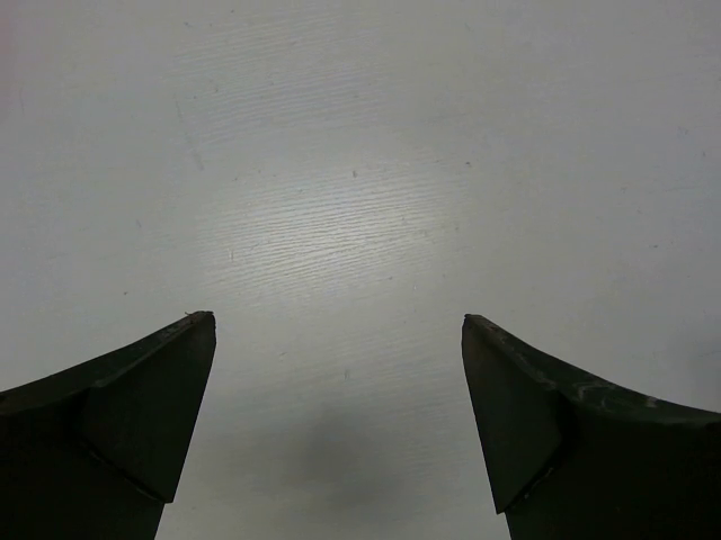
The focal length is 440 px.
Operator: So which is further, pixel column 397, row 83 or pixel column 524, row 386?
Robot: Between pixel column 397, row 83 and pixel column 524, row 386, the more distant from the lens is pixel column 397, row 83.
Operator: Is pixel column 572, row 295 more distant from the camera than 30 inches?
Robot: no
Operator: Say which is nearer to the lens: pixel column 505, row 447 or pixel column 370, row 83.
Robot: Between pixel column 505, row 447 and pixel column 370, row 83, the one more in the foreground is pixel column 505, row 447.
